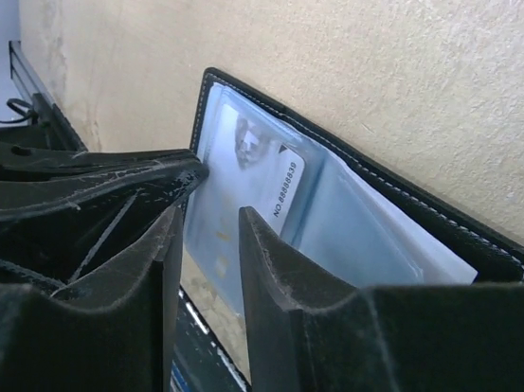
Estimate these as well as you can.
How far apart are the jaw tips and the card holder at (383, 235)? 5.9 cm
